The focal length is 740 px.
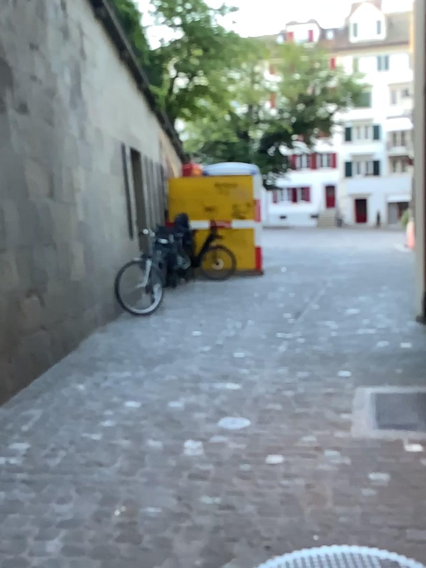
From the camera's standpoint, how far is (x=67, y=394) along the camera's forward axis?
5.03 meters

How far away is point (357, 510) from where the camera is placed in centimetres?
307

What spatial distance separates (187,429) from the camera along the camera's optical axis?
4.26 metres

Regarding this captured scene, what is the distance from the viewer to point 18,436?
416cm

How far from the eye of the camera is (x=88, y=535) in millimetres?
2959

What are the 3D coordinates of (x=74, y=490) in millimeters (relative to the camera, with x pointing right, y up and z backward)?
(-622, -927, -3418)

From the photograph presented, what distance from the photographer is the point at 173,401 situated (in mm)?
4823

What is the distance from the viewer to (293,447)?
12.8 feet

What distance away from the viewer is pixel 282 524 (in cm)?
299

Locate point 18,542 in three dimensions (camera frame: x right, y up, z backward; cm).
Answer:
(-74, -99, -291)

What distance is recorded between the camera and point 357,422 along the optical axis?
4261 millimetres
